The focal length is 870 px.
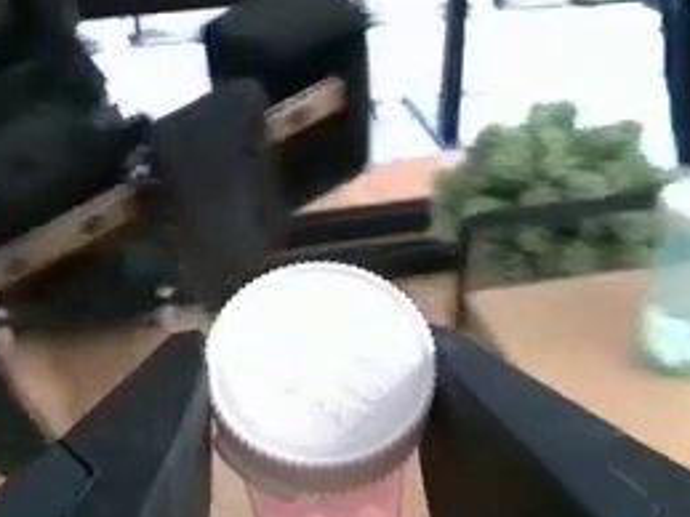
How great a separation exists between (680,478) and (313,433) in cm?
3.7

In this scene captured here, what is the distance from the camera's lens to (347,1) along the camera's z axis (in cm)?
21.5

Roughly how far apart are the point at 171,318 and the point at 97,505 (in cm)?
51.2

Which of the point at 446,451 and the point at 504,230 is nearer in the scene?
the point at 446,451

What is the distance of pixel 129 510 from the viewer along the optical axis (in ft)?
0.204

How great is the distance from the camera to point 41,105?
7.75 inches

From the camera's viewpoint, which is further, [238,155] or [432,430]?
[238,155]

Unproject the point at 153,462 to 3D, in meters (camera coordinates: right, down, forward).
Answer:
(-0.016, 0.017, 0.070)

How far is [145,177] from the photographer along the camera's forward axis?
7.82 inches

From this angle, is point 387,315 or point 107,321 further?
point 107,321

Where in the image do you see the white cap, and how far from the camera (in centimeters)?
[321,369], 9.9 centimeters

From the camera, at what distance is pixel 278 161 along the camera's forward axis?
214 mm

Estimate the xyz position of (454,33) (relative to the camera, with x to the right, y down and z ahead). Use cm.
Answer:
(31.7, -67.6, 261.6)

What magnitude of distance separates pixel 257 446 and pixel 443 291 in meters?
0.513

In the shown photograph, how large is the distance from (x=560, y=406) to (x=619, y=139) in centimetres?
43.4

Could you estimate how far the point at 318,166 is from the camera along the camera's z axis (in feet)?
0.725

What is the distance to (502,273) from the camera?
0.500 metres

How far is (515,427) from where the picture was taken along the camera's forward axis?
0.263 feet
